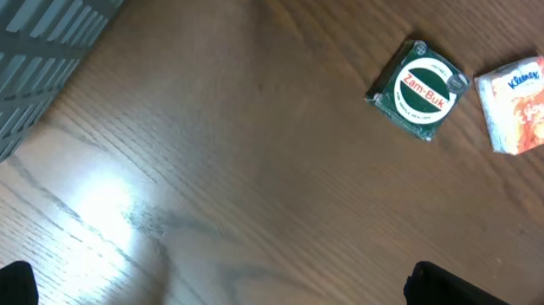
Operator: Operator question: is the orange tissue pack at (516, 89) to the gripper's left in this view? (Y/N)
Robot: N
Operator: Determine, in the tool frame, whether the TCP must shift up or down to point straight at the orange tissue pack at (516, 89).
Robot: To aim directly at the orange tissue pack at (516, 89), the end effector must shift, in its own frame, down.
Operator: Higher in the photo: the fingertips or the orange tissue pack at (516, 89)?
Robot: The orange tissue pack at (516, 89) is higher in the photo.
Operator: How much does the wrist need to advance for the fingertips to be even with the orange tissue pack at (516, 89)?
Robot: The orange tissue pack at (516, 89) is 24.1 centimetres ahead.
